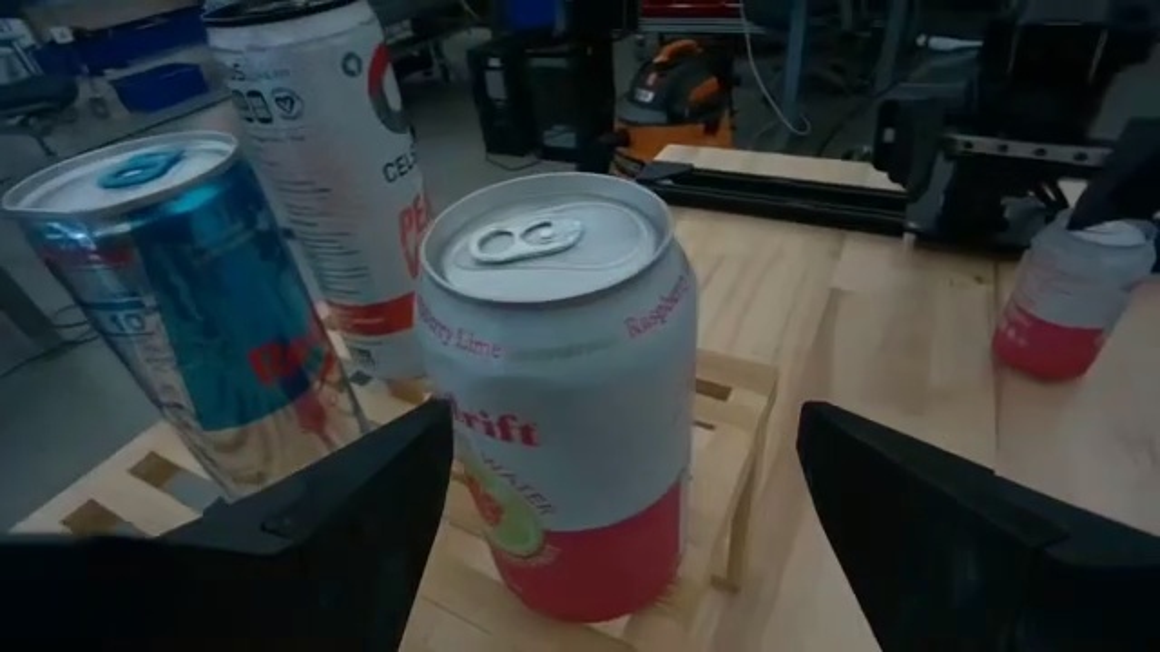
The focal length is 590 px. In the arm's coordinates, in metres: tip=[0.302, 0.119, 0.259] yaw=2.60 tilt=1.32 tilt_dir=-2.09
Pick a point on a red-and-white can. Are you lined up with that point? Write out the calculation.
Red-and-white can: pixel (564, 379)
Spot straight below the gripper: below the image
Offset right in the image ≈ -0.013 m
Offset up in the image ≈ 0.010 m
Image right, in the arm's axes = (cos(yaw), sin(yaw)) = (cos(2.60), sin(2.60)) = (-0.857, 0.516)
Image up, in the arm's axes = (-sin(yaw), cos(yaw)) = (-0.516, -0.857)
Move = offset right × image right + offset up × image up = -0.013 × (-0.857, 0.516) + 0.010 × (-0.516, -0.857) = (0.006, -0.015) m
Target = tip + move = (0.302, 0.119) + (0.006, -0.015) = (0.308, 0.104) m
Distance to move = √(0.006² + (-0.015)²) = 0.016 m
Lined up (within 0.02 m)? 0.016 < 0.02, so yes
